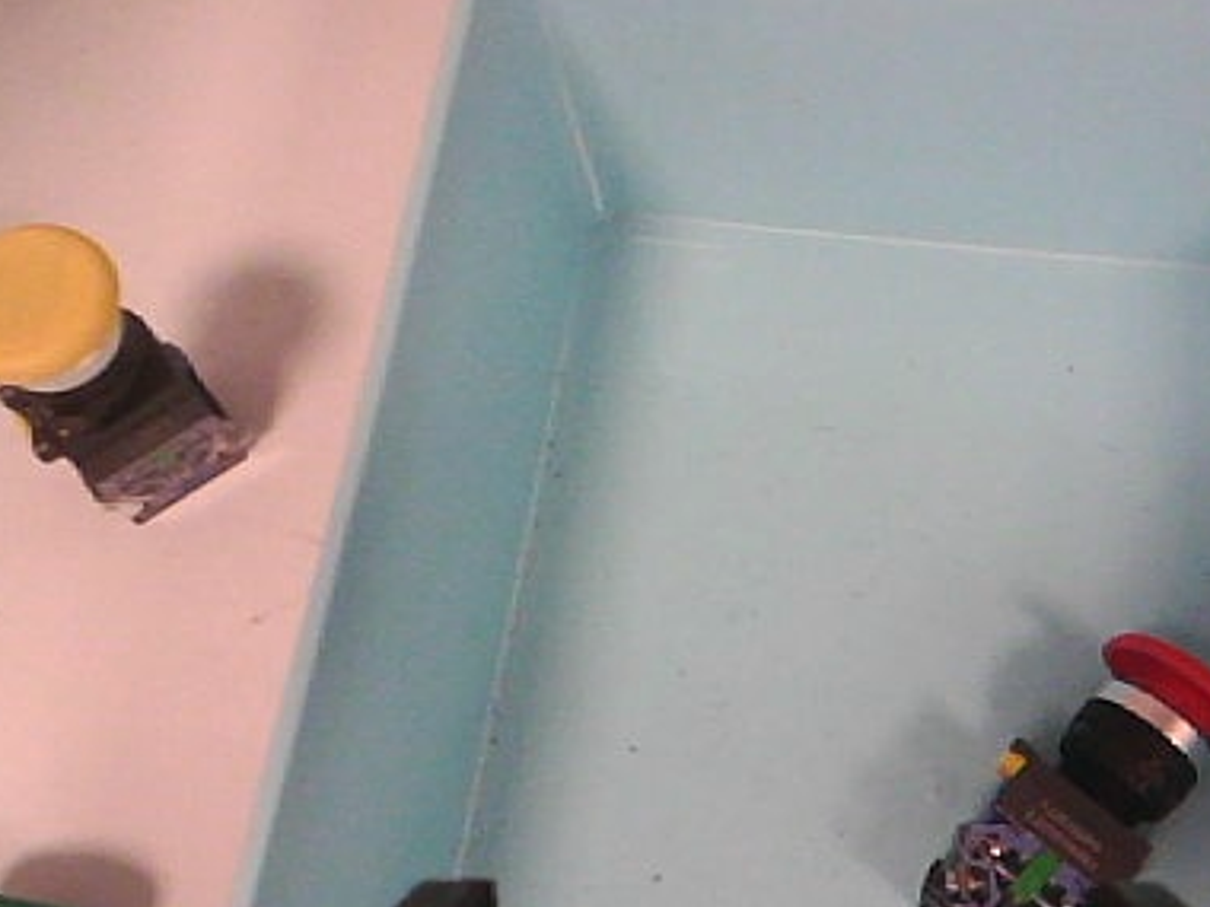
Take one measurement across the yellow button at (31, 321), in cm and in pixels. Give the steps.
True span ≈ 3.4 cm
Edges: (31, 227), (31, 383)
Apparent span = 383 - 227 = 156 px
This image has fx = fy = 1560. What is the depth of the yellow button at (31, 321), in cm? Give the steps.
Depth = focal length · true span / apparent span = 1560 · 3.4 / 156 = 34.0 cm
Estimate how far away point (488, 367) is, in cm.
35.4
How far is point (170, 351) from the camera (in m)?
0.375
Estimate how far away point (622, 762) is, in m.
0.369
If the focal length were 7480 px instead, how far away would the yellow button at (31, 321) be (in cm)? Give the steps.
Depth = focal length · true span / apparent span = 7480 · 3.4 / 156 = 163.0 cm
